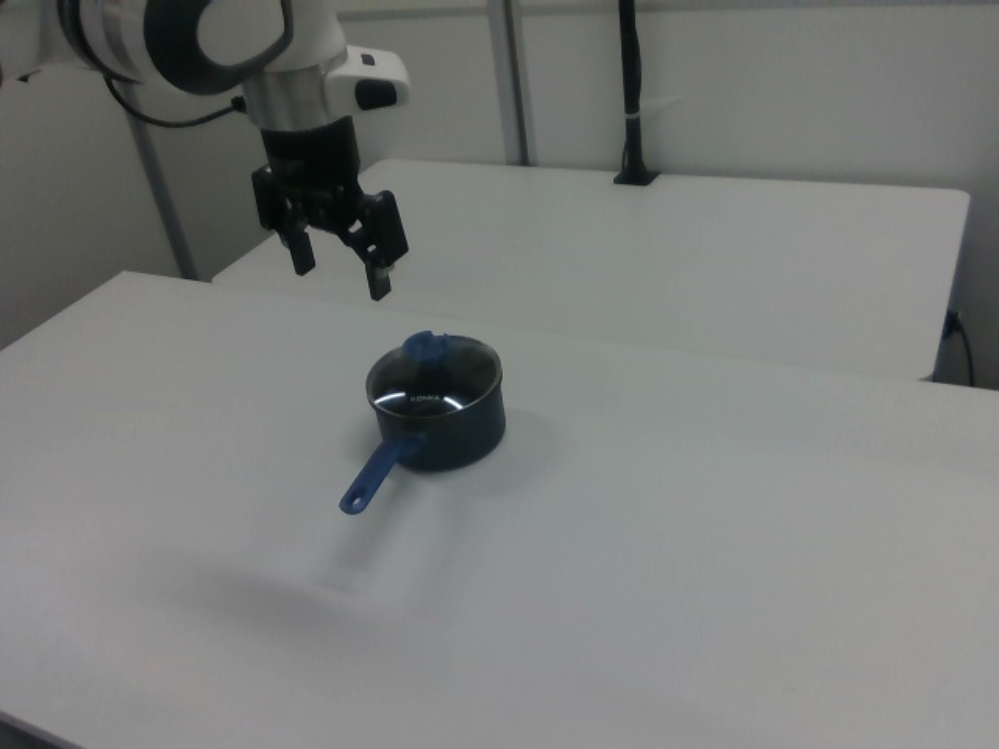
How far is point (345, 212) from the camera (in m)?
0.800
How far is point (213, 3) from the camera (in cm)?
61.3
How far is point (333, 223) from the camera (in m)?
0.808
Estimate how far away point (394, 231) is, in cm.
80.2
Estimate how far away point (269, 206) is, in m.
0.853
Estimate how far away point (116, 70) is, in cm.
66.5
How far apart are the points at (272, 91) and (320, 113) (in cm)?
3.9
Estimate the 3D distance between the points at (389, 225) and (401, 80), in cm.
11.9
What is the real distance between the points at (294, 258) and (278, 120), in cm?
17.2
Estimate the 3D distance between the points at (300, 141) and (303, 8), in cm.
10.4
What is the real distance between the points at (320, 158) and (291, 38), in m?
0.101
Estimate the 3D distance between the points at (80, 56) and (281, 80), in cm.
14.0
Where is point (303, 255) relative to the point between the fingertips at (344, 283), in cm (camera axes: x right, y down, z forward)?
-3.9, -2.7, 0.8
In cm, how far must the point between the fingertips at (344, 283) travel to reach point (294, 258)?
5.2
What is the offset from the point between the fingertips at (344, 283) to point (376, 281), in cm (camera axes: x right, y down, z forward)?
3.5, 0.2, -3.9
